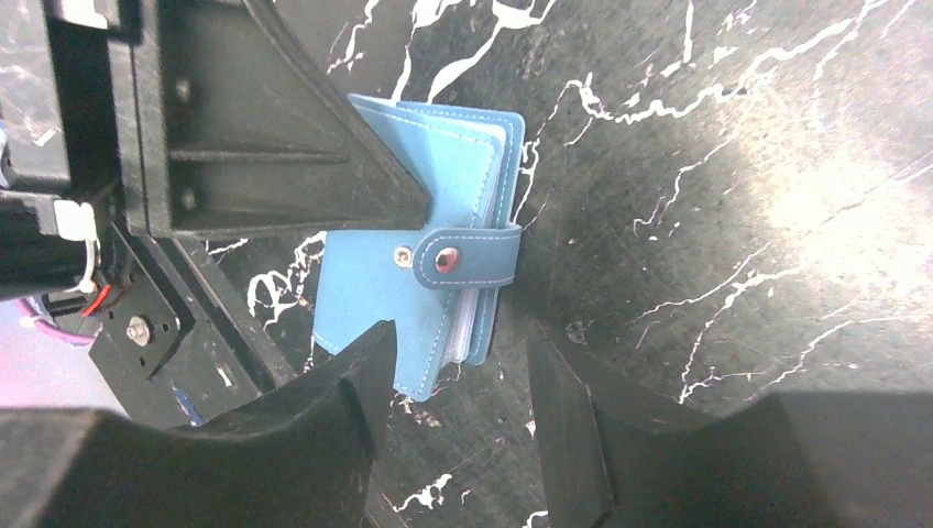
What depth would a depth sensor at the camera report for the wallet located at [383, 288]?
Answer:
18.4 centimeters
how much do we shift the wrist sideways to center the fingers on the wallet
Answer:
2.4 centimeters left
